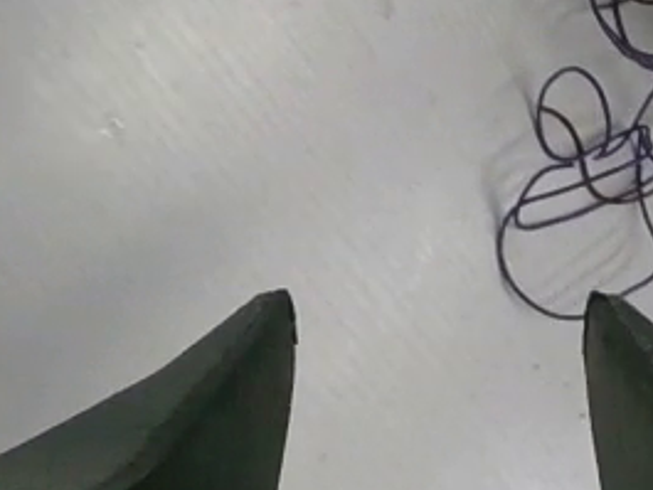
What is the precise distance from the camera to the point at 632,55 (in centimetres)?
34.5

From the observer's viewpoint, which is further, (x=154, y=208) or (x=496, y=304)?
(x=496, y=304)

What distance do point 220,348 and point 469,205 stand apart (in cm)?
22.0

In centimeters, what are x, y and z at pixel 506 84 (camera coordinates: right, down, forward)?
(6.1, -5.5, 33.0)

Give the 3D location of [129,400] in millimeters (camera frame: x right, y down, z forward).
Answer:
(-20, 16, 105)

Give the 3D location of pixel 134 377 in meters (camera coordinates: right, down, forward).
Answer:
(-0.057, 0.040, 0.301)

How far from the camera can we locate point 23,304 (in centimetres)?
28.8

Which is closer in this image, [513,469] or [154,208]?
[154,208]

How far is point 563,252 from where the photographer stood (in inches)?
13.64

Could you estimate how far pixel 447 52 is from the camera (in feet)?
1.054

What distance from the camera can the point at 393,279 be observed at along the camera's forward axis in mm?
326

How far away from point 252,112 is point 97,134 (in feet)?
0.151

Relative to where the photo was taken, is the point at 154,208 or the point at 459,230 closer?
the point at 154,208

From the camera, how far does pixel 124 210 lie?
294 mm

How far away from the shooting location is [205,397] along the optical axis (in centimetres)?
10.4

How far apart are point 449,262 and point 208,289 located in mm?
82

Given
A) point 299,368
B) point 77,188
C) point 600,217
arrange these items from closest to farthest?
point 77,188 → point 299,368 → point 600,217

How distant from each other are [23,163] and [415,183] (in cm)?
12.1

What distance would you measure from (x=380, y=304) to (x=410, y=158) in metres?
0.049

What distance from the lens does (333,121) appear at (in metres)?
0.312

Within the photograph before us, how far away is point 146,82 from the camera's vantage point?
0.954 feet

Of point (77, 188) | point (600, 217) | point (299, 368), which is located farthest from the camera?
point (600, 217)

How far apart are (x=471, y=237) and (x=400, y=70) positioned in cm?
6.3
